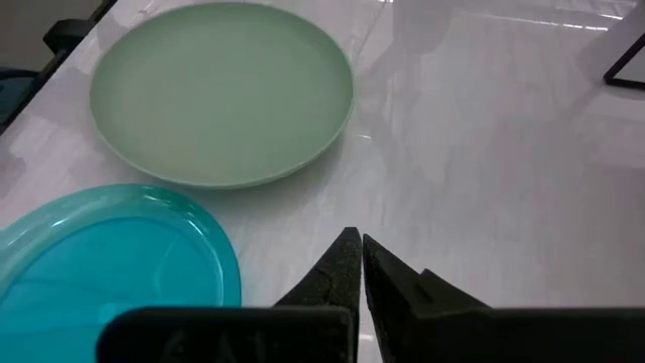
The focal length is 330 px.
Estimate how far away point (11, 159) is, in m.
0.231
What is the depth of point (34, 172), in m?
0.228
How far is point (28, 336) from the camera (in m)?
0.176
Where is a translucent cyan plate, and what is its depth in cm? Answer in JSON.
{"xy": [122, 248], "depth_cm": 20.3}
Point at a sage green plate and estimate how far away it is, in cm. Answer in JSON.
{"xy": [223, 89], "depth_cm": 27.8}
